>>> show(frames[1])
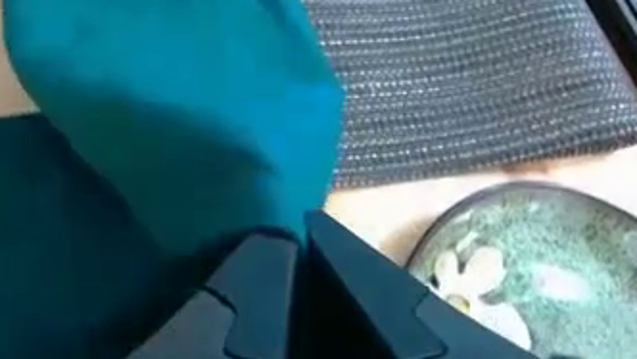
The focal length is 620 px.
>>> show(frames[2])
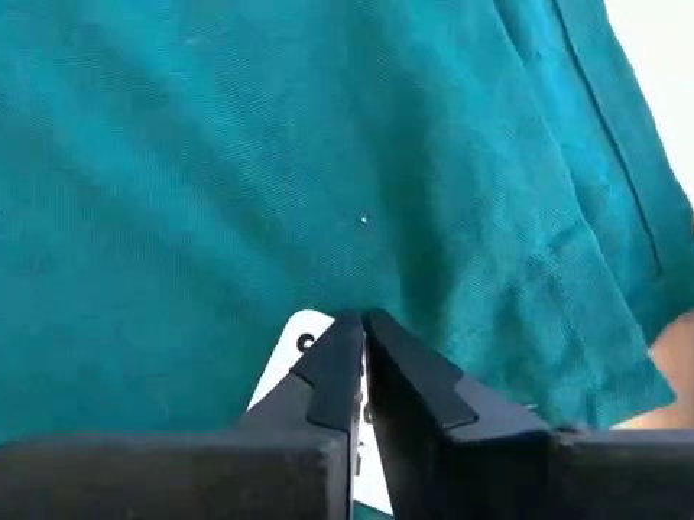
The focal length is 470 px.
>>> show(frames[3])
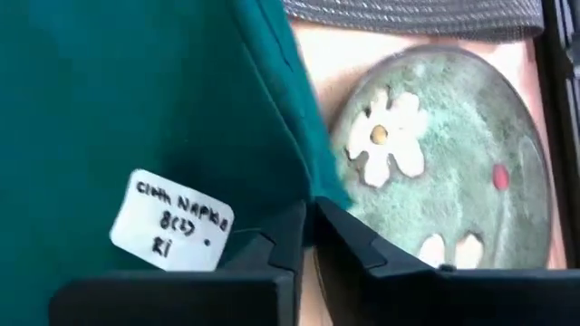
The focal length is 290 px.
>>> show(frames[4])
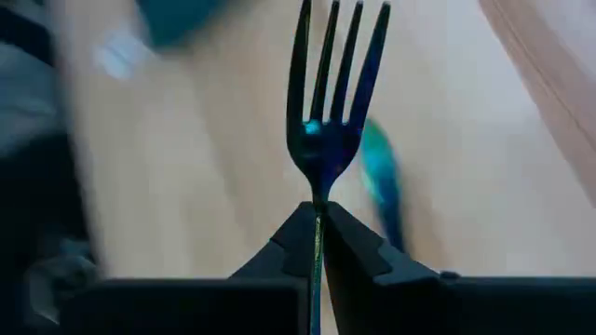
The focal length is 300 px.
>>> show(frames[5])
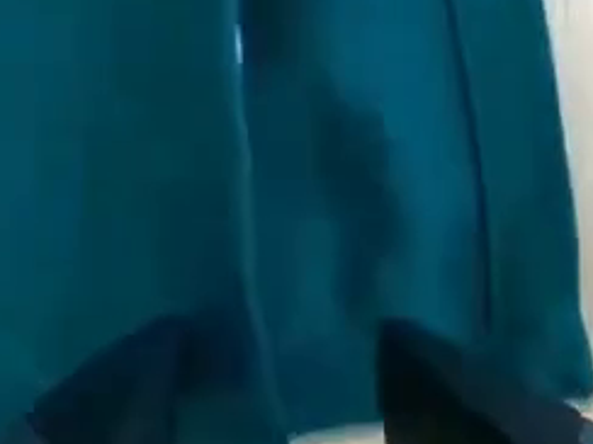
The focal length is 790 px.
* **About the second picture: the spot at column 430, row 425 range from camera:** 6.1 centimetres
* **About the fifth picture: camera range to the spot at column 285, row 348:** 11.1 centimetres
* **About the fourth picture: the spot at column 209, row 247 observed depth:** 27.2 centimetres
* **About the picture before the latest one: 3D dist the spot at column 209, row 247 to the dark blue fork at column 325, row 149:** 21.0 centimetres
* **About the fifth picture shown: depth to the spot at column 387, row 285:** 11.0 centimetres
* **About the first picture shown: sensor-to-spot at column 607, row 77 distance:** 38.8 centimetres
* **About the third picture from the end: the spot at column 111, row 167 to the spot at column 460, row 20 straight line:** 24.1 centimetres
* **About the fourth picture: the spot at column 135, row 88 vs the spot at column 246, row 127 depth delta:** 6.6 centimetres
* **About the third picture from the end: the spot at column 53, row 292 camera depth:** 11.9 centimetres
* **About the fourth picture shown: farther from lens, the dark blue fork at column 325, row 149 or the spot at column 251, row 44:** the spot at column 251, row 44
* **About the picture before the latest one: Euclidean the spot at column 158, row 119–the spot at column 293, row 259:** 30.6 centimetres
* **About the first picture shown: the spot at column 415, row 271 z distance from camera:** 30.0 centimetres
